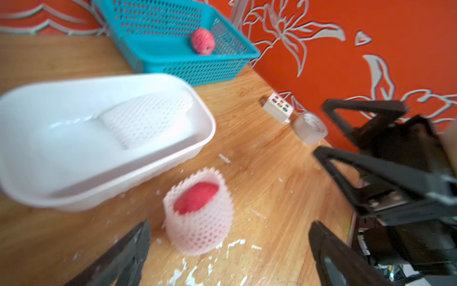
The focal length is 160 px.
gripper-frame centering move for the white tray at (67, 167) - Left by 22cm, then down by 4cm.
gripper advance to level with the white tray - 11cm.
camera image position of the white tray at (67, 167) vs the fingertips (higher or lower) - Higher.
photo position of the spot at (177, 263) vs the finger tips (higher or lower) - Lower.
